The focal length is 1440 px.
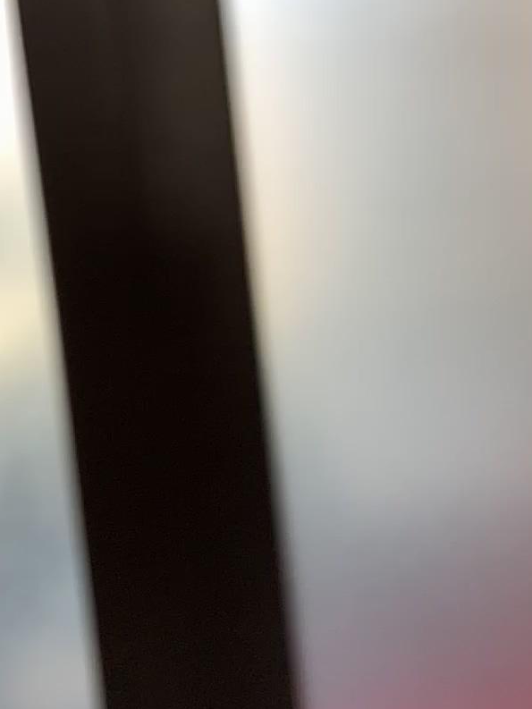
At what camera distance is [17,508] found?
3.79 feet

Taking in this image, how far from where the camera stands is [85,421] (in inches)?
44.3

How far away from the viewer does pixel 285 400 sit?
113cm

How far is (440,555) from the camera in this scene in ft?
3.78

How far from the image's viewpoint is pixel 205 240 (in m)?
1.07

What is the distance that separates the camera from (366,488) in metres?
1.14

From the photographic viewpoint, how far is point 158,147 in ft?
3.53

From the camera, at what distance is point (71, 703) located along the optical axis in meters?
1.18
